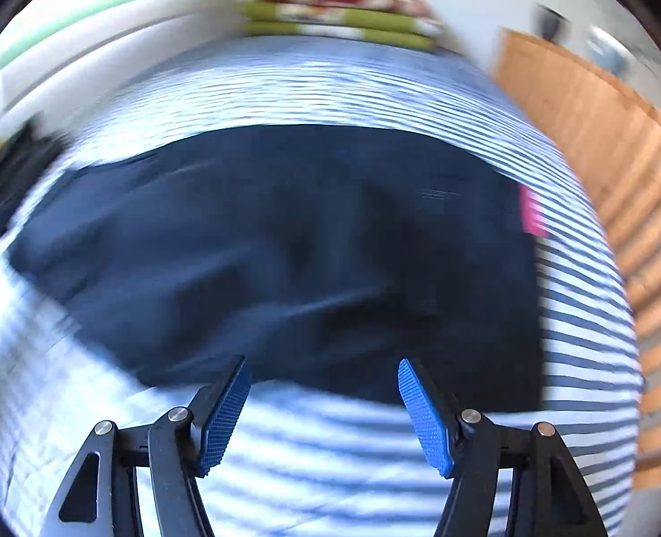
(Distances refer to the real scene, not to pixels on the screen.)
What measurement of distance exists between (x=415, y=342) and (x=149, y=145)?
41.8 cm

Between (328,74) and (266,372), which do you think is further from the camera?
(328,74)

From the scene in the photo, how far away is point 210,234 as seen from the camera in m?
0.210

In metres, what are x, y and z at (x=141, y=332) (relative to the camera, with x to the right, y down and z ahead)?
(-0.140, 0.045, 0.166)

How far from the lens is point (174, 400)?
0.145 m

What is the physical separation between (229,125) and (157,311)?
277 mm

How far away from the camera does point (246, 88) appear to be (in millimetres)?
414

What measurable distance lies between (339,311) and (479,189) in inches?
8.85

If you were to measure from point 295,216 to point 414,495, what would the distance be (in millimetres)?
222

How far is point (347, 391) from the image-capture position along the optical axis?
0.518 feet

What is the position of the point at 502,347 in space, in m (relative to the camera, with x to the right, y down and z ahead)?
(0.131, 0.057, 0.174)

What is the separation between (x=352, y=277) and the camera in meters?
0.193

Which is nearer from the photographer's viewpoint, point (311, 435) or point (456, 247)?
point (311, 435)

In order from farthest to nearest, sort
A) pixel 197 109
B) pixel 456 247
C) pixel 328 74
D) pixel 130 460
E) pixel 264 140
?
pixel 328 74 > pixel 197 109 > pixel 264 140 > pixel 456 247 > pixel 130 460

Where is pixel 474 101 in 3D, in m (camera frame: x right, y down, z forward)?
(0.330, -0.389, 0.483)

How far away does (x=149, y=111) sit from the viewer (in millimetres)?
391

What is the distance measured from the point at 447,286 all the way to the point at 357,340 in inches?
3.33

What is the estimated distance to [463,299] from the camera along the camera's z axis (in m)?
0.195

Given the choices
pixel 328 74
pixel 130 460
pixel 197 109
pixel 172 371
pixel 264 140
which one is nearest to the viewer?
pixel 130 460

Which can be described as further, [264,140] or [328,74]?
[328,74]

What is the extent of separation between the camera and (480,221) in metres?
0.244

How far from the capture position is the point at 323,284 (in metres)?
0.190

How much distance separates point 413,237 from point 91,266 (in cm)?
30.2
